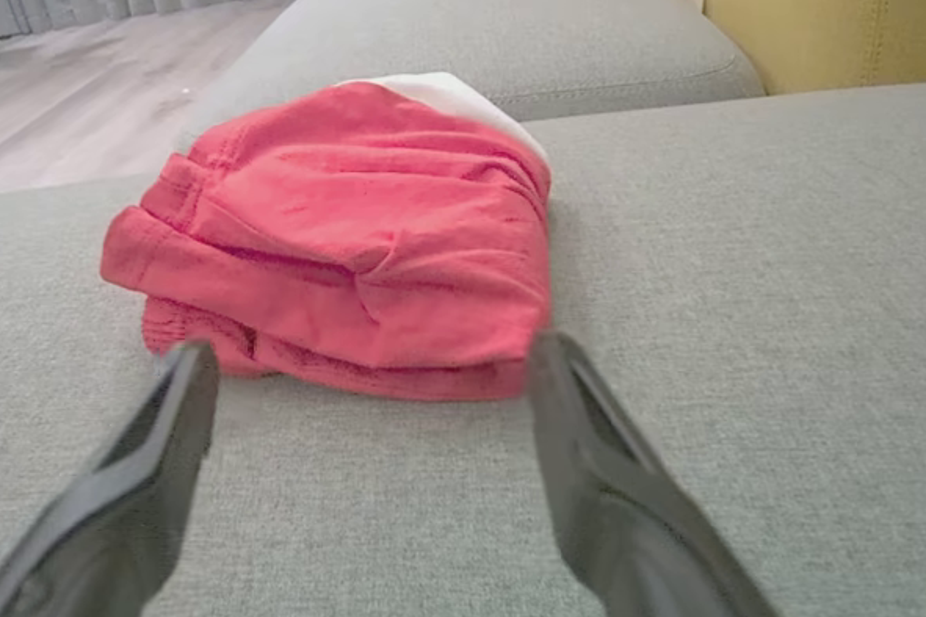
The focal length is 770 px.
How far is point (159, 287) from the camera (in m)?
0.259
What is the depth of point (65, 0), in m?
3.957
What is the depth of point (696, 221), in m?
0.322
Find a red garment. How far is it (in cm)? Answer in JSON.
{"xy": [329, 243], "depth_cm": 23.8}
